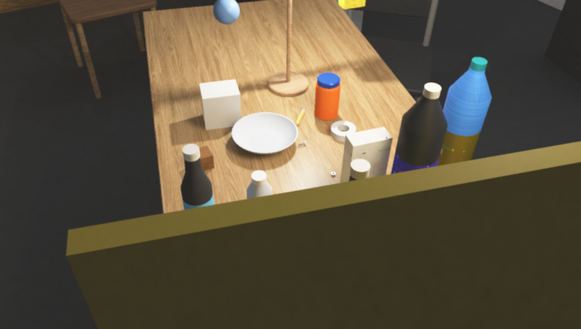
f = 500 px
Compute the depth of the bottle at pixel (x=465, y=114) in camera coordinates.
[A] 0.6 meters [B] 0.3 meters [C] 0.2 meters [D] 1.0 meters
D
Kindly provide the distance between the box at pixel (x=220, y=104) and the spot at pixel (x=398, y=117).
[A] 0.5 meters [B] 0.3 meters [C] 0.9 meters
A
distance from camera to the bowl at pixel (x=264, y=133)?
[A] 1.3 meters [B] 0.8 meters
A
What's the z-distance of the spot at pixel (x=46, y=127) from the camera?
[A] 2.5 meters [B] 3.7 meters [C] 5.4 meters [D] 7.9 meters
A
